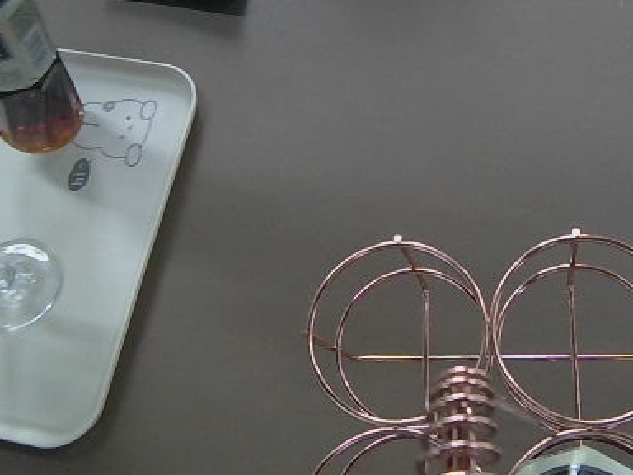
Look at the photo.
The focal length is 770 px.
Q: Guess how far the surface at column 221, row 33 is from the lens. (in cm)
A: 65.1
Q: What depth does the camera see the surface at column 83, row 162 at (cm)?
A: 62.8
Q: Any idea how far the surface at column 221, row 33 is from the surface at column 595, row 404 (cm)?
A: 41.7
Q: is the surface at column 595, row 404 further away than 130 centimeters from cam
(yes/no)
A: no
